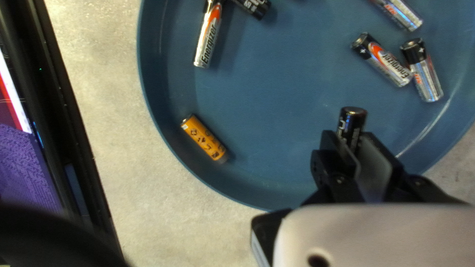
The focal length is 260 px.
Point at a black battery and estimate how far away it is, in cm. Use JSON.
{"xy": [352, 119], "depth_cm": 14.3}
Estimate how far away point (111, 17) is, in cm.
18.8
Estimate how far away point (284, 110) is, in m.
0.215
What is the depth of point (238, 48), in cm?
19.4
